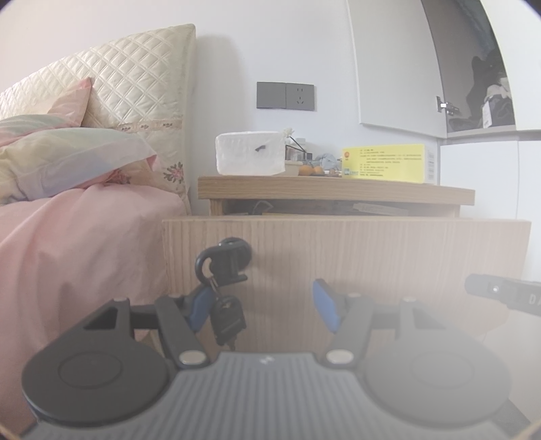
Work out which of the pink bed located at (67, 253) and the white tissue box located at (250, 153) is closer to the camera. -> The pink bed
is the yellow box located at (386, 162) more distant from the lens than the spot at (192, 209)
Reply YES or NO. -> NO
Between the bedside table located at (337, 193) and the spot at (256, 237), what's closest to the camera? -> The spot at (256, 237)
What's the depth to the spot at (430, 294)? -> 16.7 centimeters
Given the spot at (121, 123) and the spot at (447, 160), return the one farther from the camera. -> The spot at (447, 160)
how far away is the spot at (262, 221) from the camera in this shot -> 15.3 centimeters
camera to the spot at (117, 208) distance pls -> 28.7 centimeters
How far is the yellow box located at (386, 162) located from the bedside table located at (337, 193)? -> 11.9 centimeters
